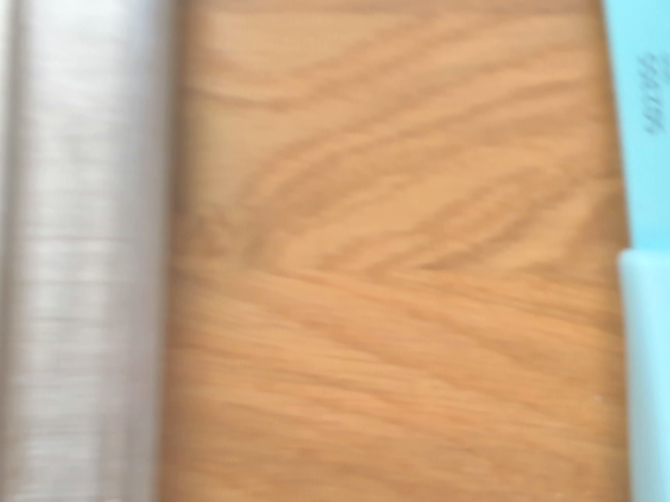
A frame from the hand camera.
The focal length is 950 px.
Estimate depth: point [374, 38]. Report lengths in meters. Roughly 0.187 meters.
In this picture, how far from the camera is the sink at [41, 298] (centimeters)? Roughly 17.4 centimeters.
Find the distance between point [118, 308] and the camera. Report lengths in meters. Roughly 0.176 meters.
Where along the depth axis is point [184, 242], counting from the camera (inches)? Roughly 7.5 inches.
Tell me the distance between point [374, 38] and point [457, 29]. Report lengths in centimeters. Roughly 1.7 centimeters.
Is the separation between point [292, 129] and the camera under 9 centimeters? No.
